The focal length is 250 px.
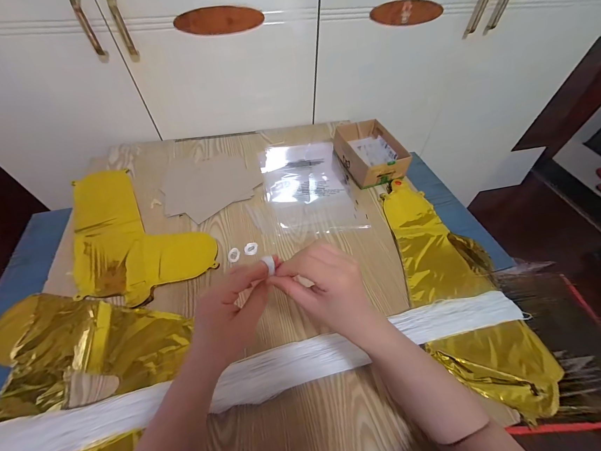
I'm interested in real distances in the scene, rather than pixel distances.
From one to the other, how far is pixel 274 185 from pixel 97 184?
0.433 m

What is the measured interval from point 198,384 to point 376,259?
0.382 meters

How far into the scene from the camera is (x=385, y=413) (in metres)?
0.359

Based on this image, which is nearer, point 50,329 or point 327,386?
point 327,386

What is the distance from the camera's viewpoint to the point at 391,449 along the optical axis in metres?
0.334

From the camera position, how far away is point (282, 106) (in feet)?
2.492

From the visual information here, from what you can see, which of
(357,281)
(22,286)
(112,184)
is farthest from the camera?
(112,184)

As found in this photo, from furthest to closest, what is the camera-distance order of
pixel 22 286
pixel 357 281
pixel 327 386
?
pixel 22 286, pixel 327 386, pixel 357 281

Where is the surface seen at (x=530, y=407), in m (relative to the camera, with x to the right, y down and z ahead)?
(0.332, 0.263, 0.367)

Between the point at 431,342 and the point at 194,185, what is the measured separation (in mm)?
600

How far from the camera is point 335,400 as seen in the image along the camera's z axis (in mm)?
368

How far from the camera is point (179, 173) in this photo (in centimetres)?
65.9

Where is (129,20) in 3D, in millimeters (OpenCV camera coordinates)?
(-360, -432, 535)

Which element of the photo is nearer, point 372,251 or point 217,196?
point 372,251

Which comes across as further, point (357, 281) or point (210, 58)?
point (210, 58)

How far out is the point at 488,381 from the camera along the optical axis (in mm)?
388

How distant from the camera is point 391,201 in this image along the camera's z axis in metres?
0.608

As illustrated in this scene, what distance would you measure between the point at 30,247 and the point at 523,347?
950 mm

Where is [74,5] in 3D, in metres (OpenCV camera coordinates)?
(-0.448, -0.437, 0.504)

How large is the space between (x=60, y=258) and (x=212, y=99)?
0.510m

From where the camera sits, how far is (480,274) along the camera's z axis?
50.0 cm

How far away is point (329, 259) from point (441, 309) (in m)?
0.316

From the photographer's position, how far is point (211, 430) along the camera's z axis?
13.49 inches
